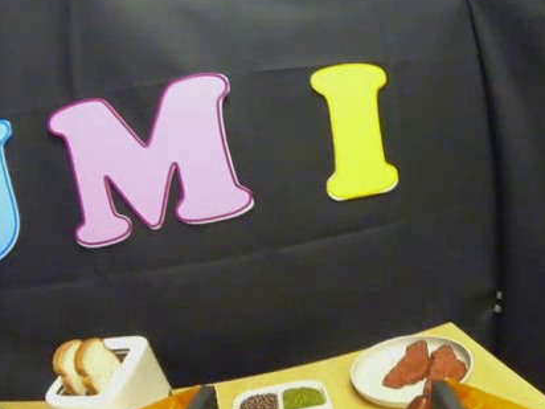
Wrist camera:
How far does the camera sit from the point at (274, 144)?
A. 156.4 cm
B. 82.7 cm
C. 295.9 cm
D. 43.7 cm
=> B
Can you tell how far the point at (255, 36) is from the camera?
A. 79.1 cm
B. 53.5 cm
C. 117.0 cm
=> A
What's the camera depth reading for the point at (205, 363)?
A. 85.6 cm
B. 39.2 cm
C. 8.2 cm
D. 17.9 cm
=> A
